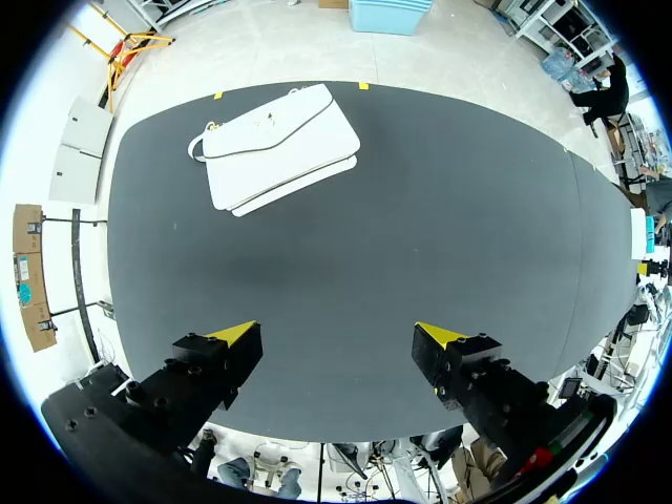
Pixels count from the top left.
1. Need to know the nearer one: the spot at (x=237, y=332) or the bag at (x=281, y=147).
That would be the spot at (x=237, y=332).
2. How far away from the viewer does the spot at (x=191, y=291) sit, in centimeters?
Approximately 32.5 cm.
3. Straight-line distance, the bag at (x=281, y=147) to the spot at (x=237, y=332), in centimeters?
Approximately 22.8 cm.
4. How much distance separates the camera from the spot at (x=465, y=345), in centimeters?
Around 7.3 cm.
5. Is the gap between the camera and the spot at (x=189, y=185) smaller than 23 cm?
No.
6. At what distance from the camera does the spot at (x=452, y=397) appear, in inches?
It's about 2.6 in away.
